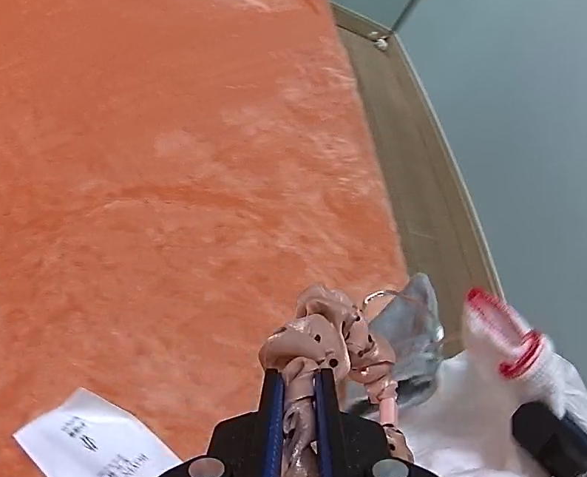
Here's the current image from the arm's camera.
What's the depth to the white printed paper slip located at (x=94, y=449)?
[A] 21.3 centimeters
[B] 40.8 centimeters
A
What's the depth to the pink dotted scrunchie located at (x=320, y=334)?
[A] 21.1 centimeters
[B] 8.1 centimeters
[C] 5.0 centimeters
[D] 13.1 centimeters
D
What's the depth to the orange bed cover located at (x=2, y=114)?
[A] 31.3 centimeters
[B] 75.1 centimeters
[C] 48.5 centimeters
A
